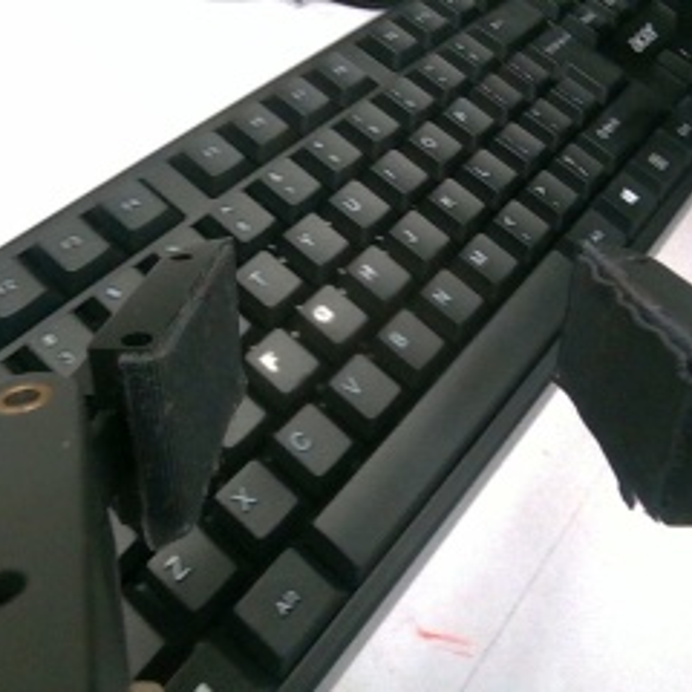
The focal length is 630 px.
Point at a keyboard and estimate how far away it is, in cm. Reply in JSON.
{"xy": [497, 134], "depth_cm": 21.1}
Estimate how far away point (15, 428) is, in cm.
7.1
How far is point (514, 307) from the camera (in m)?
0.17
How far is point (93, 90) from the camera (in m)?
0.21
